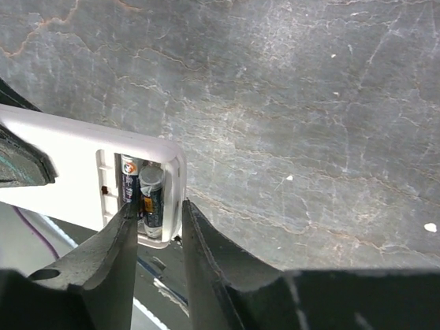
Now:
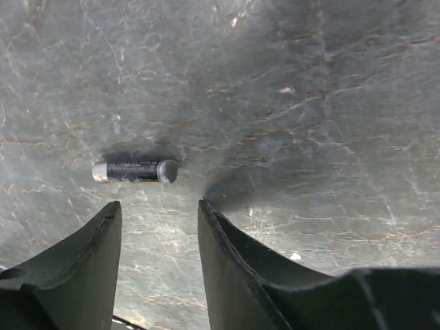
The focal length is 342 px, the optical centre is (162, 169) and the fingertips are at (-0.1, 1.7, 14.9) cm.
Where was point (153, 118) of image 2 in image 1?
[264, 78]
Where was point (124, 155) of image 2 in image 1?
[232, 89]
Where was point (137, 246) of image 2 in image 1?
[194, 147]
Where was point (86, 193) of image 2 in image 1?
[185, 101]
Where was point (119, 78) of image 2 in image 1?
[261, 51]
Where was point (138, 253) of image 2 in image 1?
[191, 152]
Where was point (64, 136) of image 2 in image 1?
[200, 64]
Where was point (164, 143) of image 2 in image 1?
[261, 93]
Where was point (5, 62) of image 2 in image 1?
[196, 8]
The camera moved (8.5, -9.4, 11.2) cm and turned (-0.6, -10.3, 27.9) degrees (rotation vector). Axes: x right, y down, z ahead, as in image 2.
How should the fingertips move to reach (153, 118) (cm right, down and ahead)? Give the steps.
Same point in image 1: (264, 78)
Lens distortion: small
Without the rotation = (264, 78) rotated by (0.6, 10.3, -27.9) degrees = (273, 14)
Disparity in x = 273 - 153 = 120 px
Pixels from centre = 273 - 162 = 111 px
Depth = (focal length * move right - pixels from centre * move ahead) / disparity = (342 * 8.5 - 111 * 11.2) / 120 = (2907 - 1243.2) / 120 = 1663.8 / 120 = 13.9 cm
Right of the camera = (x - centre x) * depth / focal length = (153 - 162) * 13.9 / 342 = -0.4 cm
Down from the camera = (y - centre y) * depth / focal length = (118 - 169) * 13.9 / 342 = -2.1 cm
Offset = (right, down, depth) - fingertips = (-0.4, -2.1, 13.9) - (-0.1, 1.7, 14.9) = (-0.3, -3.8, -1.0) cm
Would closing now pinch that exact spot? no
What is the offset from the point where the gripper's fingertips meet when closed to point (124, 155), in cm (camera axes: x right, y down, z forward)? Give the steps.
Same point in image 1: (232, 89)
Lens distortion: small
Without the rotation = (232, 89) rotated by (0.6, 10.3, -27.9) degrees = (247, 42)
Disparity in x = 247 - 124 = 123 px
Pixels from centre = 247 - 162 = 85 px
Depth = (focal length * move right - pixels from centre * move ahead) / disparity = (342 * 8.5 - 85 * 11.2) / 123 = (2907 - 952) / 123 = 1955 / 123 = 15.9 cm
Right of the camera = (x - centre x) * depth / focal length = (124 - 162) * 15.9 / 342 = -1.8 cm
Down from the camera = (y - centre y) * depth / focal length = (155 - 169) * 15.9 / 342 = -0.7 cm
Offset = (right, down, depth) - fingertips = (-1.8, -0.7, 15.9) - (-0.1, 1.7, 14.9) = (-1.7, -2.4, 1.0) cm
Would closing now pinch that exact spot? no
